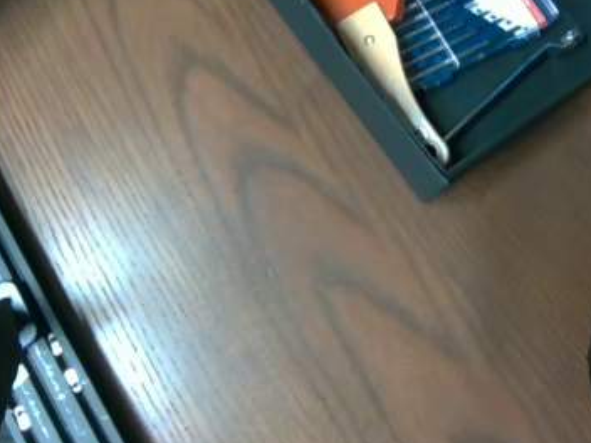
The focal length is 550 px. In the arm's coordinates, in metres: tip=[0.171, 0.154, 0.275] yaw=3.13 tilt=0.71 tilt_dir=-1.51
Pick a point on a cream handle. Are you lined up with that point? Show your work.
Cream handle: pixel (366, 32)
Where the gripper would land if lowered straight down: (301, 314)
Gap right in the image ≈ 0.047 m
Gap up in the image ≈ 0.188 m
Image right, in the arm's axes = (cos(yaw), sin(yaw)) = (cos(3.13), sin(3.13)) = (-1.000, 0.012)
Image up, in the arm's axes = (-sin(yaw), cos(yaw)) = (-0.012, -1.000)
Move = gap right × image right + gap up × image up = 0.047 × (-1.000, 0.012) + 0.188 × (-0.012, -1.000) = (-0.049, -0.187) m
Target = tip + move = (0.171, 0.154) + (-0.049, -0.187) = (0.122, -0.033) m
Length of the move = √((-0.049)² + (-0.187)²) = 0.193 m
Lined up (within 0.02 m)? 0.193 ≥ 0.02, so no
